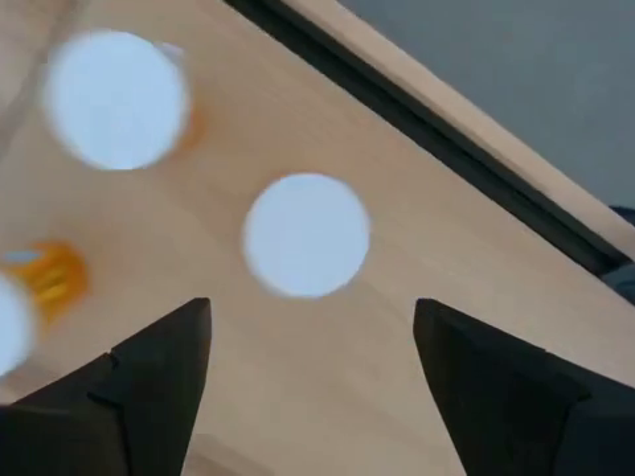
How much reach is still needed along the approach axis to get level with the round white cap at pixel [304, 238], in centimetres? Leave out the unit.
5.6
